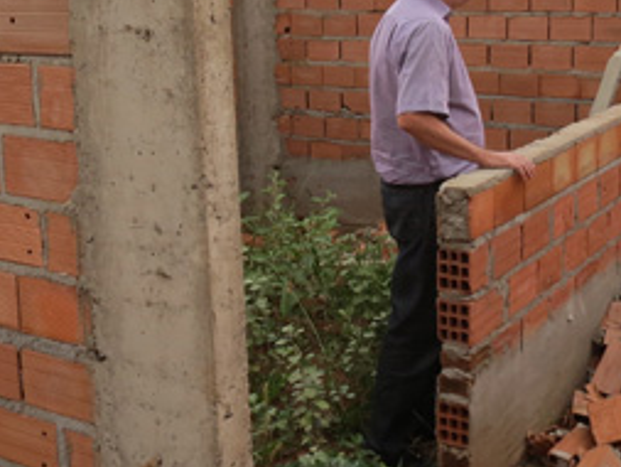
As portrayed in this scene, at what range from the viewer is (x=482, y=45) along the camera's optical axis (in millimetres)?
6452

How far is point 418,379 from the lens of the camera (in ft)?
12.4

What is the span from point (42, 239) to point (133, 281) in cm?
29

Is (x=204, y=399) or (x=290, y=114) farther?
(x=290, y=114)

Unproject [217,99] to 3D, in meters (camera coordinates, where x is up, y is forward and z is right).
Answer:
(0.28, 2.20, -0.20)

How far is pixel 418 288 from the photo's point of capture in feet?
12.2

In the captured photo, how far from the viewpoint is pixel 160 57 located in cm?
215

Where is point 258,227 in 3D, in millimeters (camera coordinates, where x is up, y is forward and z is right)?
(37, 5906, -291)

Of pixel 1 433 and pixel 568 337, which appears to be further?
pixel 568 337

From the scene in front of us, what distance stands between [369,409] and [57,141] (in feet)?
7.14

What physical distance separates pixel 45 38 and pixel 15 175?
35 centimetres

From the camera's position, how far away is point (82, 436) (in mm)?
2572

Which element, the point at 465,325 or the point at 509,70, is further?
the point at 509,70

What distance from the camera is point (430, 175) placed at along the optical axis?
368 cm

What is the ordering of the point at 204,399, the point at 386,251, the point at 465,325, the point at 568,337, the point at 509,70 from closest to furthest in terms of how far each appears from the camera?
1. the point at 204,399
2. the point at 465,325
3. the point at 568,337
4. the point at 386,251
5. the point at 509,70

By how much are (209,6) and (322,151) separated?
514 centimetres

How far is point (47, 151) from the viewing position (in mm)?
2407

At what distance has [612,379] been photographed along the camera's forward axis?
428 centimetres

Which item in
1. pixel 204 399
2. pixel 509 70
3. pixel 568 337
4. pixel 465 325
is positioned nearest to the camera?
pixel 204 399

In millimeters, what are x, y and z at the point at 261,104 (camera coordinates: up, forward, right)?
(902, 7262, -343)

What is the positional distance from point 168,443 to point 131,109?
0.77 meters

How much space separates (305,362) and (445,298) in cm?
120

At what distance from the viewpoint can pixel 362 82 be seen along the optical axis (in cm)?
699
